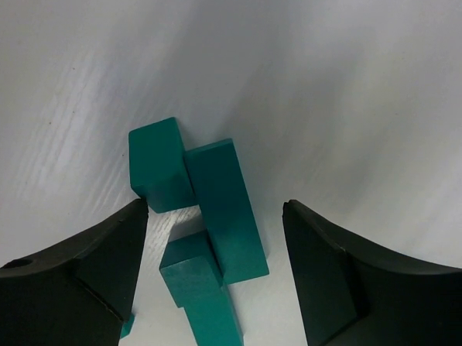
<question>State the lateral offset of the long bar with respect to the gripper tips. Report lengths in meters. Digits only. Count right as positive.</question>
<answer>0.006</answer>
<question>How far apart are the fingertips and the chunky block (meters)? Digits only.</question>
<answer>0.034</answer>
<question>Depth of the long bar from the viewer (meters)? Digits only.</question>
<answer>0.152</answer>
